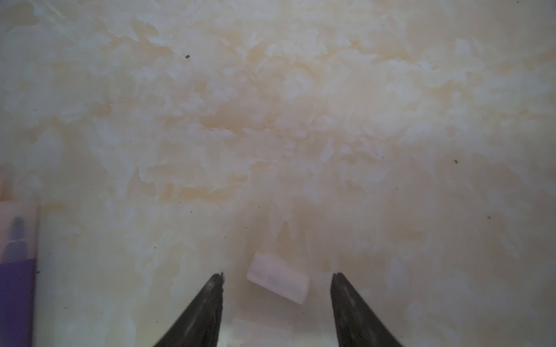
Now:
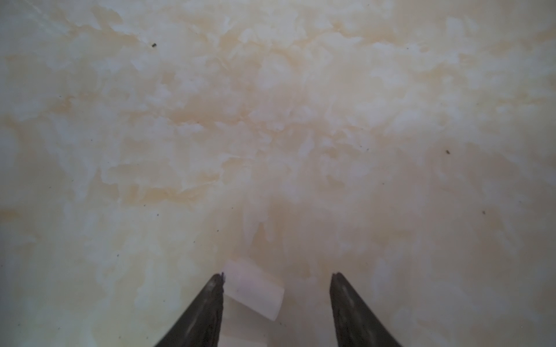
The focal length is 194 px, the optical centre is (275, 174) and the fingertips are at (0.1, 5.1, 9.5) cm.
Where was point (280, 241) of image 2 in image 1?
[303, 238]
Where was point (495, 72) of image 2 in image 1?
[499, 89]
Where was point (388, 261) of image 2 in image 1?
[400, 260]
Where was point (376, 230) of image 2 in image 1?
[390, 231]
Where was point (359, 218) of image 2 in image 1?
[374, 220]
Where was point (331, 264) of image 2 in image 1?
[348, 261]
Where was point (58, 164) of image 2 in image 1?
[100, 163]
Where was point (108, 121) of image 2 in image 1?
[146, 125]
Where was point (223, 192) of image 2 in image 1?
[251, 192]
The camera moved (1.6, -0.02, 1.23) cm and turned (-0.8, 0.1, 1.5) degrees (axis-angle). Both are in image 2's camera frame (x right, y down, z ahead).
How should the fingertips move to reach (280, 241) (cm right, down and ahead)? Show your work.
In image 1: (303, 238)
Lens distortion: small
With the camera's turn undone = (303, 238) rotated by (0.8, -0.1, -1.5) degrees = (304, 234)
Shift in x = 304 - 280 = 24 px
Pixels from centre = 304 - 275 = 29 px
Depth = (focal length * move right - pixels from centre * move ahead) / shift = (194 * 1.6 - 29 * 1.23) / 24 = (310.4 - 35.67) / 24 = 274.73 / 24 = 11.4 cm
Right of the camera ≈ 0.3 cm
Down from the camera ≈ 3.7 cm
Offset = (right, down, depth) - fingertips = (0.3, 3.7, 11.4) - (0.1, 5.1, 9.5) = (0.2, -1.4, 1.9) cm
Would the fingertips close on that exact spot? no
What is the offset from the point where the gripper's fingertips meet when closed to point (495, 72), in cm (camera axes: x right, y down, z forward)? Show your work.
In image 1: (499, 89)
Lens distortion: small
With the camera's turn undone = (499, 89) rotated by (0.8, -0.1, -1.5) degrees = (497, 80)
Shift in y = 80 - 72 = 8 px, too small to triangulate
Depth by eye ≈ 13.6 cm
Right of the camera ≈ 15.4 cm
Down from the camera ≈ -6.7 cm
Offset = (right, down, depth) - fingertips = (15.4, -6.7, 13.6) - (0.1, 5.1, 9.5) = (15.3, -11.8, 4.1) cm
Would the fingertips close on that exact spot? no
